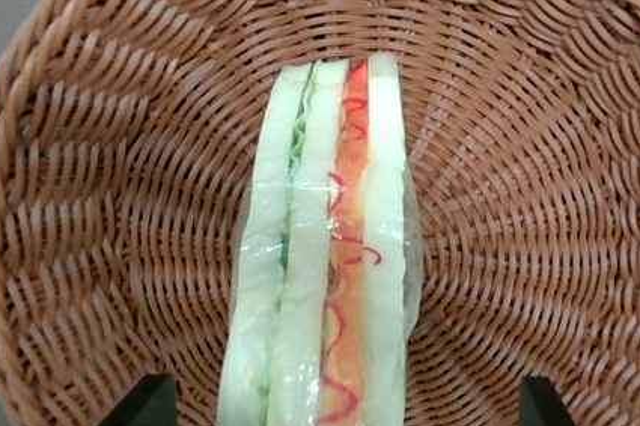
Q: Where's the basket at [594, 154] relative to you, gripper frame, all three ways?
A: 9.7 centimeters to the right, then 5.6 centimeters up, then 9.5 centimeters forward.
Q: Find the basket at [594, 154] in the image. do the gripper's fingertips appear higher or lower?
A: Lower.
